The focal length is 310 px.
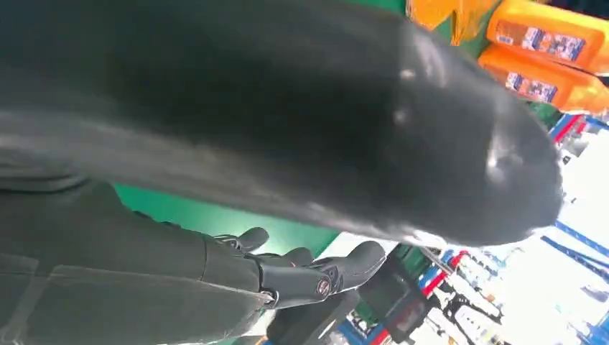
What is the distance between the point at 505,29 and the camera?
65.9 cm

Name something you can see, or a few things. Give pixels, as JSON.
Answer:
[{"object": "bottles", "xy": [546, 50]}]

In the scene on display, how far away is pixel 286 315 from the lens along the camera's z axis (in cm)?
80.0

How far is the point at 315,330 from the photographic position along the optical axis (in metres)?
0.767

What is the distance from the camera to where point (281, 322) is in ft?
2.628
